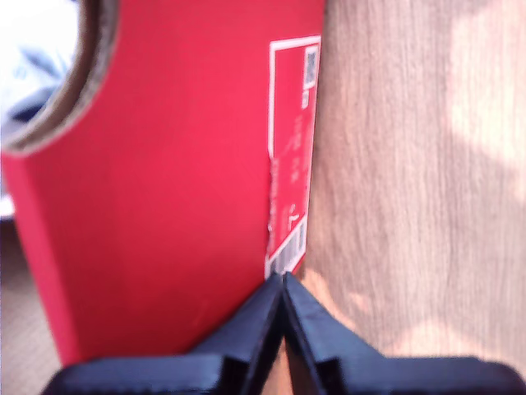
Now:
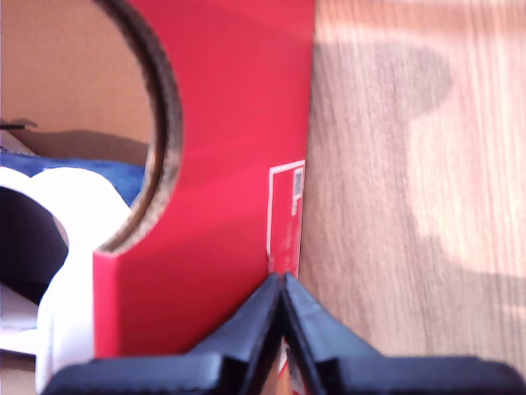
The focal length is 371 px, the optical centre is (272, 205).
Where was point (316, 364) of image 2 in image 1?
on the gripper
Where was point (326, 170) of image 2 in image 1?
[352, 56]
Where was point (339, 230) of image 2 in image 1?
[362, 131]
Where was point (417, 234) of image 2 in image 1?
[455, 133]
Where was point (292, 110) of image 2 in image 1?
out of view
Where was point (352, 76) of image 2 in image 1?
out of view
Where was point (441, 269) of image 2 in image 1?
[478, 174]
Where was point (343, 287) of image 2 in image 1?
[362, 195]
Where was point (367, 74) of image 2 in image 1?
out of view
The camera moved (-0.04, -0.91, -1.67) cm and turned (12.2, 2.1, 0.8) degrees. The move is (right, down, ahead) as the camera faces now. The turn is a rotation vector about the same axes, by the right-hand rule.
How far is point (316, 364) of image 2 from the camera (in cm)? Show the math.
In image 1: it moves with the camera, so can't triangulate
Depth by eye ≈ 7.5 cm
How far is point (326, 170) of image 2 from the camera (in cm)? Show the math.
In image 1: (352, 56)
Lens distortion: small
With the camera's turn undone = (352, 56) rotated by (-12.2, -2.1, -0.8) degrees = (332, 141)
Shift in y = 141 - 170 = -29 px
Pixels from centre = 141 - 205 = -64 px
Depth = (focal length * move down - pixels from centre * move ahead) / shift = (371 * (-0.91) - (-64) * (-1.67)) / (-29) = (-337.61 - 106.88) / (-29) = -444.49 / (-29) = 15.3 cm
